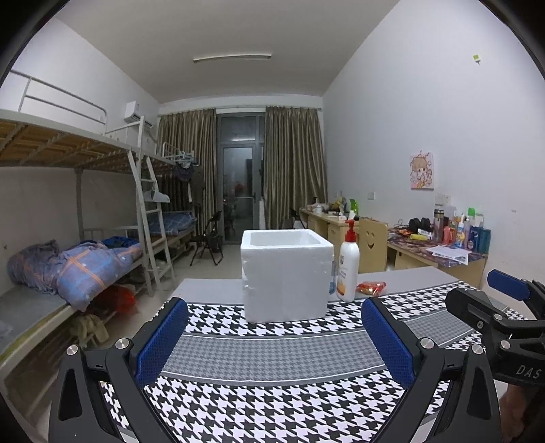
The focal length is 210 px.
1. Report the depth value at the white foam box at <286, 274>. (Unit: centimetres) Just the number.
37.9
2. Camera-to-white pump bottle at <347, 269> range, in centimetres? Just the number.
45.9
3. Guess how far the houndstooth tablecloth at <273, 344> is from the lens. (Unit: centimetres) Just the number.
33.3
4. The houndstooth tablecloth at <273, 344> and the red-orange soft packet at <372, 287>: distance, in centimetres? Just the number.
31.1
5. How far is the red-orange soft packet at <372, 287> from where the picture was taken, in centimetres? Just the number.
49.6
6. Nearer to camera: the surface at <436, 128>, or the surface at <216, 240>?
surface at <436, 128>
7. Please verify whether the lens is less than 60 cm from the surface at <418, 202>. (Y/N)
N
